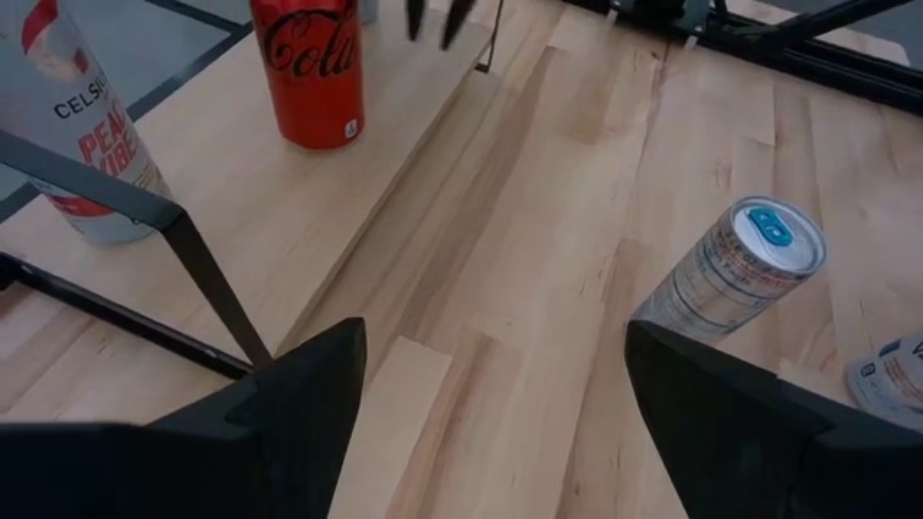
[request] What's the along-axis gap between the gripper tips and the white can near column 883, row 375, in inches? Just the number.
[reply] 7.2
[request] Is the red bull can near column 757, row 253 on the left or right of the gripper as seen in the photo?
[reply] right
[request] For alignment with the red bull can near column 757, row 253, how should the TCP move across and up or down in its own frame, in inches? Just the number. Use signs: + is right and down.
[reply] (5.5, 0.8)
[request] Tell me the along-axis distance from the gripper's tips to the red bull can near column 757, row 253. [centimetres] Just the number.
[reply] 13.1
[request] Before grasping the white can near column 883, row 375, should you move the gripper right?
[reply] Yes
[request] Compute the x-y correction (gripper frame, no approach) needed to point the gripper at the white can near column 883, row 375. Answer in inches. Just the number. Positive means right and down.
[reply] (11.1, 5.1)
